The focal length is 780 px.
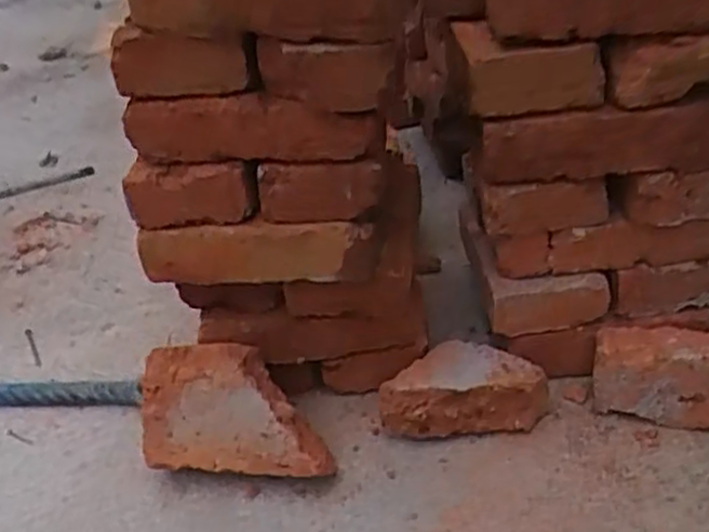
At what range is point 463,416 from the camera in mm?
658

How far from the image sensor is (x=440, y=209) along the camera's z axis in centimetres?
95.4

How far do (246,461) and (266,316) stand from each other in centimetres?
12.6

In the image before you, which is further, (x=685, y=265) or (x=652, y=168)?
(x=685, y=265)

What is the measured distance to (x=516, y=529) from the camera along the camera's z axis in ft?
1.94

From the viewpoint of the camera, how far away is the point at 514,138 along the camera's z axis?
0.59m

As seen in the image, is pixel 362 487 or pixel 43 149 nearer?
pixel 362 487

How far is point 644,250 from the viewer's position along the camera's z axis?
0.65m

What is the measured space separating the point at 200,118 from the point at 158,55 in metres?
0.05

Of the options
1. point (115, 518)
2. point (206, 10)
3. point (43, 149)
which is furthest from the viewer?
point (43, 149)

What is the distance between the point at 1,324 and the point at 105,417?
0.824ft

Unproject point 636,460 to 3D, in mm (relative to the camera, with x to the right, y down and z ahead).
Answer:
(229, 158, 629)

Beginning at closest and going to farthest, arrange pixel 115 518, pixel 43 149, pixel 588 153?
1. pixel 588 153
2. pixel 115 518
3. pixel 43 149

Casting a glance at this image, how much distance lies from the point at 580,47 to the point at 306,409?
0.40 m

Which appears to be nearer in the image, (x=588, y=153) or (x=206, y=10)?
(x=206, y=10)

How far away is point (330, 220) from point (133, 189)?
15.8cm

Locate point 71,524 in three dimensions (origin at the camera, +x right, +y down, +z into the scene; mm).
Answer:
(-235, 215, 658)

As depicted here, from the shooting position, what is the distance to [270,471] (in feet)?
2.10

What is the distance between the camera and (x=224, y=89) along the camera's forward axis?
0.58 metres

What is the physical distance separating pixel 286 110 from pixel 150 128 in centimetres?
11.4

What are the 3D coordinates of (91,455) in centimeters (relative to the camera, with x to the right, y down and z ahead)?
(-24.1, 17.4, 72.4)

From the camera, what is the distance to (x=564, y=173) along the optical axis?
1.995ft

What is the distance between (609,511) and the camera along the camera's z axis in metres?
0.59
